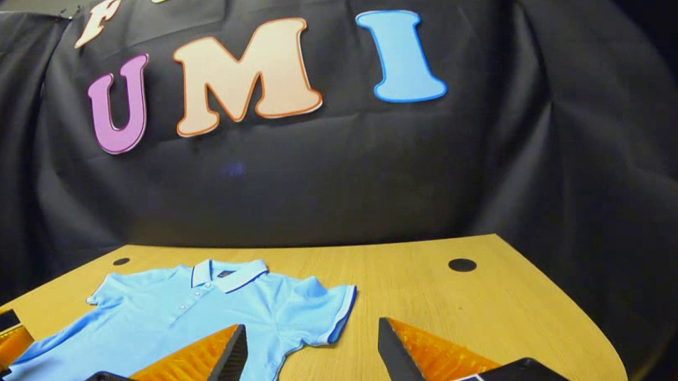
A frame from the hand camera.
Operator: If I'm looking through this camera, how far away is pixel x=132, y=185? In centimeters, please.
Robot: Pixel x=132, y=185 sits about 58.5 centimeters away.
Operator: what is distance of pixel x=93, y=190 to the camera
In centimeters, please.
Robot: 57.8 centimeters, roughly.
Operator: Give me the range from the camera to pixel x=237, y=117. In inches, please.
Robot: Maybe 22.1 inches.
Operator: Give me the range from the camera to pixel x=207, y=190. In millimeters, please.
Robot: Roughly 598 millimeters.
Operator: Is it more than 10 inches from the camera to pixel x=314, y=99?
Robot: yes
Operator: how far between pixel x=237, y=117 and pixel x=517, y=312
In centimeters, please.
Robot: Just about 66.9 centimeters.
